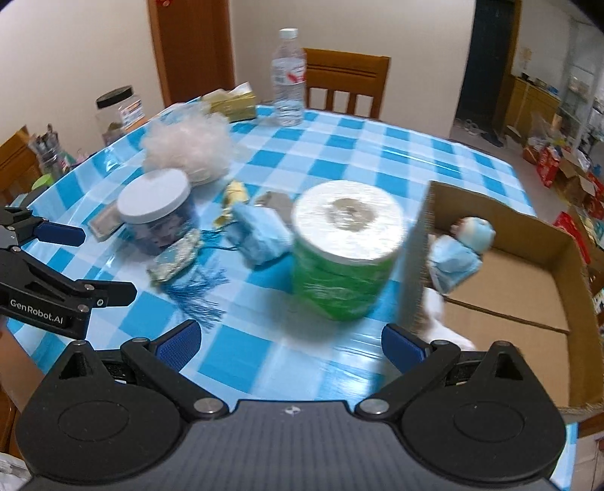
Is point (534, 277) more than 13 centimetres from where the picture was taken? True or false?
true
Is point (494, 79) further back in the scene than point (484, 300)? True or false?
true
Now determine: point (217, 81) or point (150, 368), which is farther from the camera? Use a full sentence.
Of point (217, 81) and point (150, 368), the more remote from the camera is point (217, 81).
